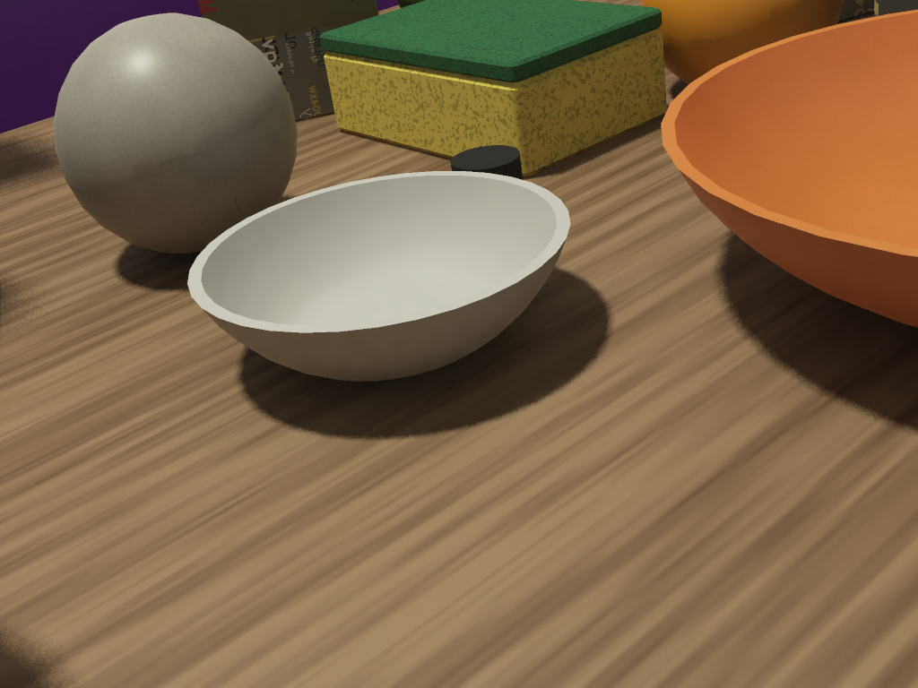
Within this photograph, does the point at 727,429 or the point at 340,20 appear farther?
the point at 340,20

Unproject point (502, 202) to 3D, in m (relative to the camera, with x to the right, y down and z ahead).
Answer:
(0.011, -0.035, 0.277)

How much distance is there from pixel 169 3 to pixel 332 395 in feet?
12.418

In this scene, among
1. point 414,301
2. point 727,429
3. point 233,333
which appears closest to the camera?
point 727,429

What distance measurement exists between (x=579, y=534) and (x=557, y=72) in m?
0.188

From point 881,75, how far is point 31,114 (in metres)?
4.001

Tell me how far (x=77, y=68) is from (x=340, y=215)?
0.082 metres

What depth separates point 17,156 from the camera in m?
0.451

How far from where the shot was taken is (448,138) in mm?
367

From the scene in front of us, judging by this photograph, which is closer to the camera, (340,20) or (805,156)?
(805,156)

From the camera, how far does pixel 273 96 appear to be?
0.308 meters

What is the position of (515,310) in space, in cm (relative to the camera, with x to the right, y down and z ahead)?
(1.2, -0.7, 23.5)

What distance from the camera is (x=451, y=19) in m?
0.392

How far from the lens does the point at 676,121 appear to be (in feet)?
0.847

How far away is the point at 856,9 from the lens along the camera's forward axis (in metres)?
0.454

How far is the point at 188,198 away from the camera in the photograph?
29.7 centimetres

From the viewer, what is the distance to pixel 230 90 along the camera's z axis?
29.6 centimetres
